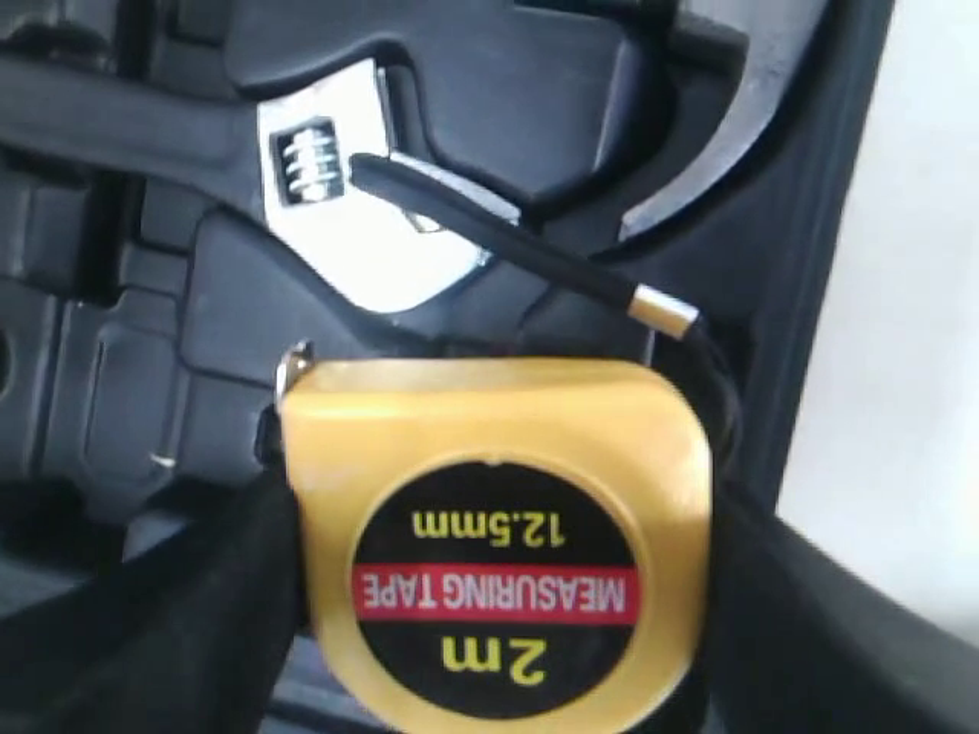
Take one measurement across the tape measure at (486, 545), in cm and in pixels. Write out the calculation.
True span: about 5.6 cm
Endpoints: (305, 541), (707, 552)
Span in pixels = sqrt((707 - 305)^2 + (552 - 541)^2) = 402 px
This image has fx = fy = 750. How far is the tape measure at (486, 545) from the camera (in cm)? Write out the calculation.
Depth = focal length * true span / span in pixels = 750 * 5.6 / 402 = 10.4 cm
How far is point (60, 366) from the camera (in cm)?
19.0
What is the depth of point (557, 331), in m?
0.15
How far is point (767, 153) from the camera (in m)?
0.14
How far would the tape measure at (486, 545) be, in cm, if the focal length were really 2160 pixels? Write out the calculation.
Depth = focal length * true span / span in pixels = 2160 * 5.6 / 402 = 30.1 cm
